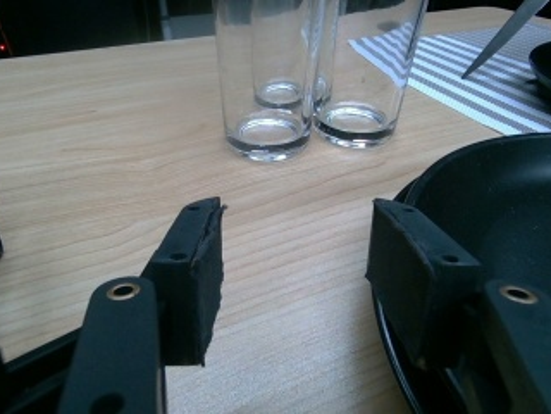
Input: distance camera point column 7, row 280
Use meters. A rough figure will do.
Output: about 0.16 meters
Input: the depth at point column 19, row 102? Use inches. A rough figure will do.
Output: about 12 inches
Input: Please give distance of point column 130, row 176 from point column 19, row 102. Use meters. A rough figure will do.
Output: about 0.16 meters
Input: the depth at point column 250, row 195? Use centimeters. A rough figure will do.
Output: about 21 centimeters
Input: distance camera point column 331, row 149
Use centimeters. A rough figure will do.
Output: about 25 centimeters
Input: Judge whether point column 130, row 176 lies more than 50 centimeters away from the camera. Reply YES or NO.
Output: NO
